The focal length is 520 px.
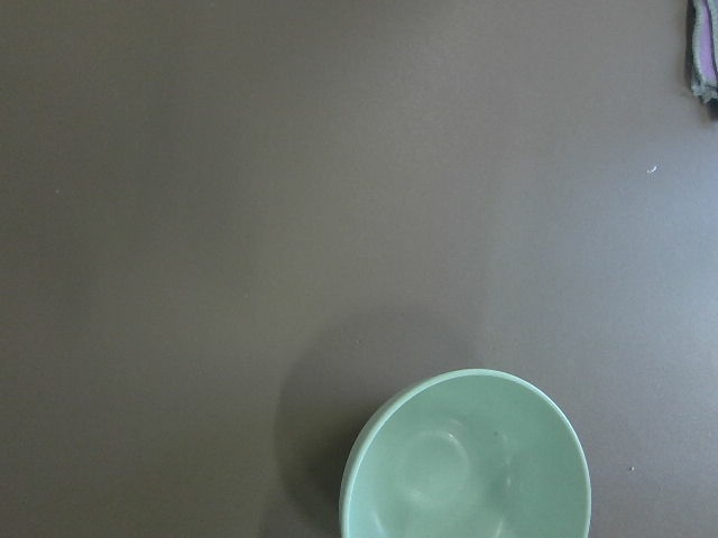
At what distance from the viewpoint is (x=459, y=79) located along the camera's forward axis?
33.3 cm

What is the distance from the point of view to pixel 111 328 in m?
0.256

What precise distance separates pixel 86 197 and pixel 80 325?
6.3 centimetres

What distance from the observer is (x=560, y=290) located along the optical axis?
1.131 feet

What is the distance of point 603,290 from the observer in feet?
1.170

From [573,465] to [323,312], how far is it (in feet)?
0.511

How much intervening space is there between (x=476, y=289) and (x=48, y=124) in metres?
0.249

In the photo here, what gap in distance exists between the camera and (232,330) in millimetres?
274

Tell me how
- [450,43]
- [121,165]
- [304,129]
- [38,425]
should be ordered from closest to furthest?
[38,425] < [121,165] < [304,129] < [450,43]

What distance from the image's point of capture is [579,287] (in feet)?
1.149

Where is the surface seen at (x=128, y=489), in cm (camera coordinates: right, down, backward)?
(-11.2, 10.5, -25.2)

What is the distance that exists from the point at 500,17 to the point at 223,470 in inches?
12.87

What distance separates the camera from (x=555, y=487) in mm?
282

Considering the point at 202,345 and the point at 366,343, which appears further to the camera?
the point at 366,343

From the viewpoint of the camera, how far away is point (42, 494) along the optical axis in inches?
9.46

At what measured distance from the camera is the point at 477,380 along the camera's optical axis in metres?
0.263

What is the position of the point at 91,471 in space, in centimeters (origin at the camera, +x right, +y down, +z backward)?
(-12.8, 9.5, -24.8)

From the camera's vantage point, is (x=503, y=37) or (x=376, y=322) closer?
(x=376, y=322)

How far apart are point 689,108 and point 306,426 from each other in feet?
1.213

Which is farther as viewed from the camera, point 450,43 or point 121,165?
point 450,43

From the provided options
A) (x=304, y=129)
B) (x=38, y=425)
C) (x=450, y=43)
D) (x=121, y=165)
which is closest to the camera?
(x=38, y=425)

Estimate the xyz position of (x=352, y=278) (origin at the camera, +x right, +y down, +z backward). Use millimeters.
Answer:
(-4, 4, -298)

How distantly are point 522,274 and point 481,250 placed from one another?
0.033 metres
